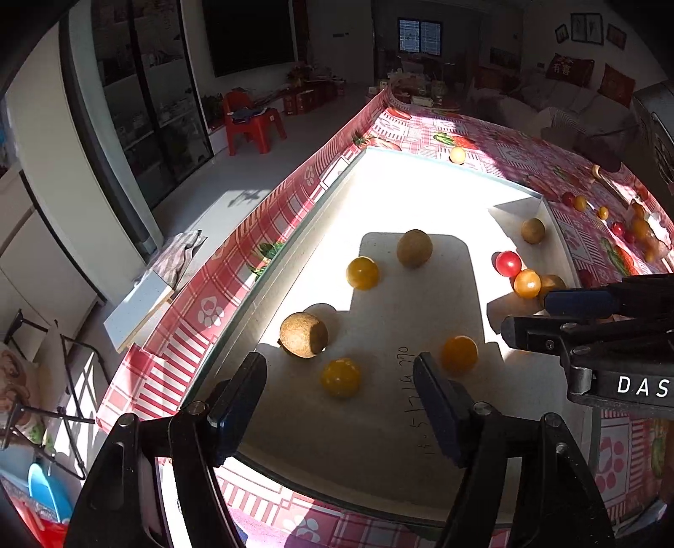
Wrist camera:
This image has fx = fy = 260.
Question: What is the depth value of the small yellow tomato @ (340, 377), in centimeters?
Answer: 11.9

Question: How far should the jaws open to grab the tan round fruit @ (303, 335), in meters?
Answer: 0.025

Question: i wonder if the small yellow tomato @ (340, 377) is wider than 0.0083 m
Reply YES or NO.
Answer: YES

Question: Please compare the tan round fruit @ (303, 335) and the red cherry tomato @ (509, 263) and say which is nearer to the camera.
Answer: tan round fruit

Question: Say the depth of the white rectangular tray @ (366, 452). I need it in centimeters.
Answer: 10.9

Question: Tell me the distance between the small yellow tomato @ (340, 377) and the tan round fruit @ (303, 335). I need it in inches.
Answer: 1.1

